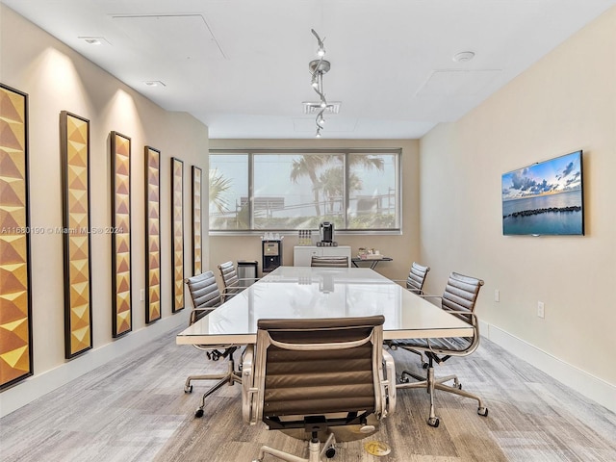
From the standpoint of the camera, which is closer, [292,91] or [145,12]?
[145,12]

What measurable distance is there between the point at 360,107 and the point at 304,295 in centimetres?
262

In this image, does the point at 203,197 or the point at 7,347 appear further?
the point at 203,197

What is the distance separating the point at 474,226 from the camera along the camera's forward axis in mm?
4320

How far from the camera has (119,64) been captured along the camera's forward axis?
10.1 feet

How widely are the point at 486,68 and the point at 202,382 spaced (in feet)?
11.2

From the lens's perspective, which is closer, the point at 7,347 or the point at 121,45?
the point at 7,347

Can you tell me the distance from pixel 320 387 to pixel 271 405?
190 mm

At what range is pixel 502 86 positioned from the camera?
359cm

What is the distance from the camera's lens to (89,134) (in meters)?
3.03

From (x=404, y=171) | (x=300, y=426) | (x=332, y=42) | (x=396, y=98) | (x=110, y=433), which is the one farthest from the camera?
(x=404, y=171)

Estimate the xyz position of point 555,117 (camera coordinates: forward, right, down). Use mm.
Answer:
(2893, 1927, -879)

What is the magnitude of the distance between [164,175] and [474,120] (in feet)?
11.9

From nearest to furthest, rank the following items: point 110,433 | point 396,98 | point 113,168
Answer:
point 110,433 < point 113,168 < point 396,98

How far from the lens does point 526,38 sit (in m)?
2.65

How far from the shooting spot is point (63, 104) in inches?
108

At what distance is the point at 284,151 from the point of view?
21.2ft

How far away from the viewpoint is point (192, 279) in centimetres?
253

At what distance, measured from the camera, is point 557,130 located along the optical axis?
2871 millimetres

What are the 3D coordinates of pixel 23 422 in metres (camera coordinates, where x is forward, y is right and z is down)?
(2.19, -1.67, 1.12)

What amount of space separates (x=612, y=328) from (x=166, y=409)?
287cm

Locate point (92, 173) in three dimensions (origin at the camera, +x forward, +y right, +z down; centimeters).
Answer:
(307, -178, -47)

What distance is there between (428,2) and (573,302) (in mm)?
2299
